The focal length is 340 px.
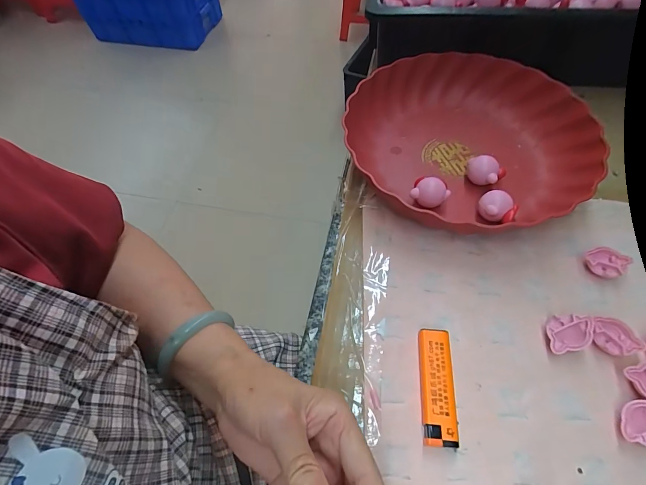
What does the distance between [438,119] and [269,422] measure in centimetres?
39.0

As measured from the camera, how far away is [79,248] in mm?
251

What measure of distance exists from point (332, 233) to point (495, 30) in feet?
1.09

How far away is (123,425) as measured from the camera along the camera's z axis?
187 mm

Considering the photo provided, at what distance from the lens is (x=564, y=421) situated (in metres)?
0.24

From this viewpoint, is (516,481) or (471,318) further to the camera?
(471,318)

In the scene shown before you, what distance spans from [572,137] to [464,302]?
22.3 cm

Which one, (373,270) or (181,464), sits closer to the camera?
(181,464)

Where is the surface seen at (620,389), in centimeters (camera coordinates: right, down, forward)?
(21.9, 10.8, 24.9)

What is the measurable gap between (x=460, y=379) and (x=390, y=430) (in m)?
0.07

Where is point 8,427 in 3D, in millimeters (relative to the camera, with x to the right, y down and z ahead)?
(-131, 77, 141)

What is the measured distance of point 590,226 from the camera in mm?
332

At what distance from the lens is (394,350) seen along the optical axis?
0.28 meters

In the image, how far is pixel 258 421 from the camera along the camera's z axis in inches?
7.85

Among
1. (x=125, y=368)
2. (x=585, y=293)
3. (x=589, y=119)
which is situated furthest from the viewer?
(x=589, y=119)

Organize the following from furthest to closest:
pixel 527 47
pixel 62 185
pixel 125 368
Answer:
pixel 527 47 → pixel 62 185 → pixel 125 368

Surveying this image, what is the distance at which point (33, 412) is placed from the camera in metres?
0.15

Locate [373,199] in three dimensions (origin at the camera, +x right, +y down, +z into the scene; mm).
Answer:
(53, -45, 357)

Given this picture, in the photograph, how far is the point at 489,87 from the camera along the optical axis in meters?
0.42

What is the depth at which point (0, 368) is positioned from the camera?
0.15 meters

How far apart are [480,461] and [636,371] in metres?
0.14

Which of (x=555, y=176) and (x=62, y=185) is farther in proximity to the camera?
(x=555, y=176)

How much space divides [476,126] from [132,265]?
408mm
